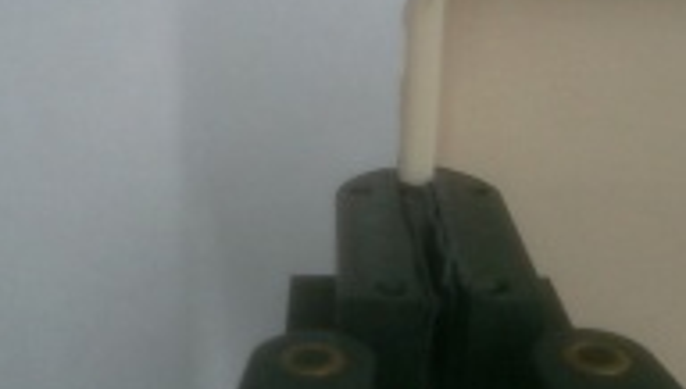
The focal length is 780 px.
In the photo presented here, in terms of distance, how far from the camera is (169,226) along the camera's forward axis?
0.156 metres

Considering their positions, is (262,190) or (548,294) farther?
(262,190)

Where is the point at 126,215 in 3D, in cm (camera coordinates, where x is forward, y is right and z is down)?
(15.4, -4.3, 0.4)

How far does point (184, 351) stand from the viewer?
152 millimetres

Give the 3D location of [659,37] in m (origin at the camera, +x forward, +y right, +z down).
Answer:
(0.109, 0.045, -0.022)

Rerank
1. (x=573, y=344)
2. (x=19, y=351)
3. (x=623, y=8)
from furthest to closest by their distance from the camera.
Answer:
(x=19, y=351) > (x=623, y=8) > (x=573, y=344)

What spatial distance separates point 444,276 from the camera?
0.271 feet

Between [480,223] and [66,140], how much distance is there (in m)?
0.097

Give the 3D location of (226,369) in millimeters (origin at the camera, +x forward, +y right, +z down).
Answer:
(153, -23, 34)

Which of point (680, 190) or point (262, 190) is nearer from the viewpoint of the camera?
point (680, 190)

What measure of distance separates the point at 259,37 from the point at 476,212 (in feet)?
0.303

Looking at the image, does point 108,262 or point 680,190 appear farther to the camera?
point 108,262

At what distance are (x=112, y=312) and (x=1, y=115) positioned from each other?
1.75 inches

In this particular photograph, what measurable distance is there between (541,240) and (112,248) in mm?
83

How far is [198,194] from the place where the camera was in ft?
0.521

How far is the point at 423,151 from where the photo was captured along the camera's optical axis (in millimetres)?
100

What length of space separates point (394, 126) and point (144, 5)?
60mm

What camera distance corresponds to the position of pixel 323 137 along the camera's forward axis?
0.169m

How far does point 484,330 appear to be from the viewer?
2.95 inches

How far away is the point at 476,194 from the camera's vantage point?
98mm

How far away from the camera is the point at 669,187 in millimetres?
116

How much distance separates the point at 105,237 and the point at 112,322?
1.7cm

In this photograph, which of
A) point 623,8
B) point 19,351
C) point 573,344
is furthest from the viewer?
point 19,351
